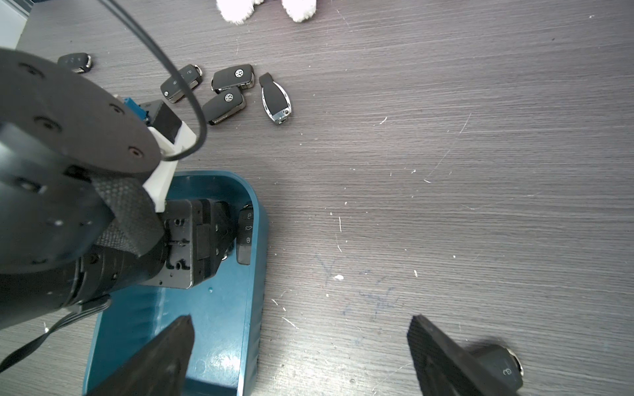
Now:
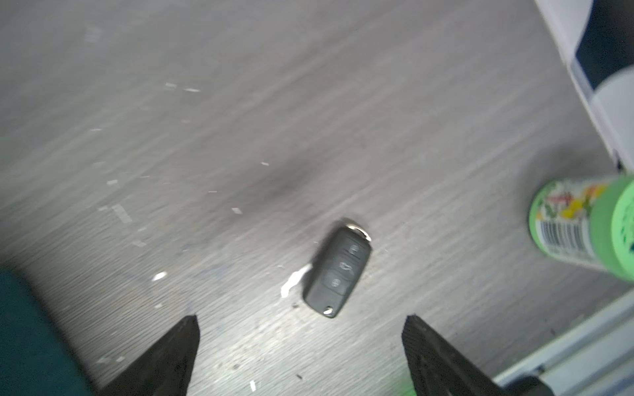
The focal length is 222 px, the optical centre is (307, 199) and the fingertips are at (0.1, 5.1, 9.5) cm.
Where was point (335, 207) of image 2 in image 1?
[498, 326]
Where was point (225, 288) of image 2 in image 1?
[377, 318]
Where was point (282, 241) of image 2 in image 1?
[439, 319]
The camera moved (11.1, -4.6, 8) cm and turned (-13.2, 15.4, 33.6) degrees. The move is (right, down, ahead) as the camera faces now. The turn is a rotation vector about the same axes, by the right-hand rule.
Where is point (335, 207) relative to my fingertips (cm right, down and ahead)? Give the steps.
Match in image 1: (498, 326)
Lens distortion: small
Without the rotation = (498, 326) rotated by (13.2, -15.4, -33.6) degrees = (424, 170)
Parallax in x = 424 - 335 = 89 px
Pixels from centre = 424 - 307 = 117 px
Depth = (focal length · move right - pixels from centre · move ahead) / parallax = (222 · 11.1 - 117 · 8) / 89 = (2464.2 - 936) / 89 = 1528.2 / 89 = 17.2 cm
Right of the camera = (x - centre x) · depth / focal length = (335 - 307) · 17.2 / 222 = 2.2 cm
Down from the camera = (y - centre y) · depth / focal length = (207 - 199) · 17.2 / 222 = 0.6 cm
From the fingertips = (right, down, depth) - fingertips = (2.2, 0.6, 17.2) - (0.1, 5.1, 9.5) = (2.1, -4.5, 7.7) cm
Between the fingers? no
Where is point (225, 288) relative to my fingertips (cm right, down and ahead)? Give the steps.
Match in image 1: (377, 318)
Lens distortion: small
Without the rotation = (377, 318) rotated by (13.2, -15.4, -33.6) degrees = (348, 221)
Parallax in x = 348 - 225 = 123 px
Pixels from centre = 348 - 307 = 41 px
Depth = (focal length · move right - pixels from centre · move ahead) / parallax = (222 · 11.1 - 41 · 8) / 123 = (2464.2 - 328) / 123 = 2136.2 / 123 = 17.4 cm
Right of the camera ≈ -6.4 cm
Down from the camera ≈ 6.5 cm
From the fingertips = (right, down, depth) - fingertips = (-6.4, 6.5, 17.4) - (0.1, 5.1, 9.5) = (-6.5, 1.4, 7.9) cm
Between the fingers? no
